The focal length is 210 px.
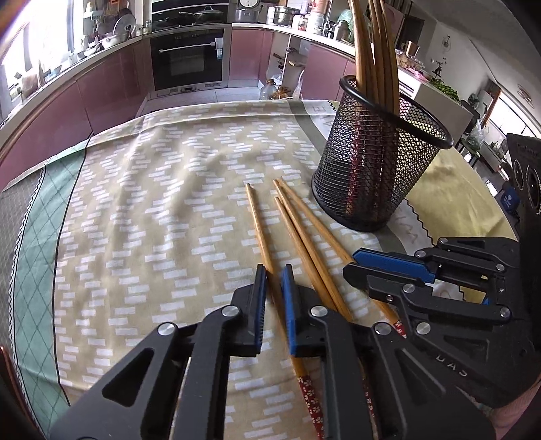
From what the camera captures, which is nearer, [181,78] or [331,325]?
[331,325]

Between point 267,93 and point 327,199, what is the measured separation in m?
1.646

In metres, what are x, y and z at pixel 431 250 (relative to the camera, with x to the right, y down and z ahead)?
(0.107, 0.022, 0.110)

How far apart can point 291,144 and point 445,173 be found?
263mm

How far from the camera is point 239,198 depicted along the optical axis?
0.529 ft

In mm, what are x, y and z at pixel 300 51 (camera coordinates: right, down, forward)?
(202, -1242, 1176)

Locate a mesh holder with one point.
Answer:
(372, 169)

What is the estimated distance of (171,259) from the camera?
12.4cm

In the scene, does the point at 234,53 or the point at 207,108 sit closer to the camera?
the point at 207,108

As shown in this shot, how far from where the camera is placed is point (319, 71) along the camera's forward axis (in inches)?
37.92

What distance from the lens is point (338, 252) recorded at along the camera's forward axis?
0.143m

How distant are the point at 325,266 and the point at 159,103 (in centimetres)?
229.3

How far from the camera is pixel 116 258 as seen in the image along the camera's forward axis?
11.6 centimetres

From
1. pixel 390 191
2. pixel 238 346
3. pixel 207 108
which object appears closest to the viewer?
pixel 238 346

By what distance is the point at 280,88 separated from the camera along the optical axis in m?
1.361

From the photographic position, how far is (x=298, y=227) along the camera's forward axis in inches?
5.89

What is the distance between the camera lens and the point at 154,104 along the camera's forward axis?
164.9 cm

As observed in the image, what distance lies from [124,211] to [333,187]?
0.166m
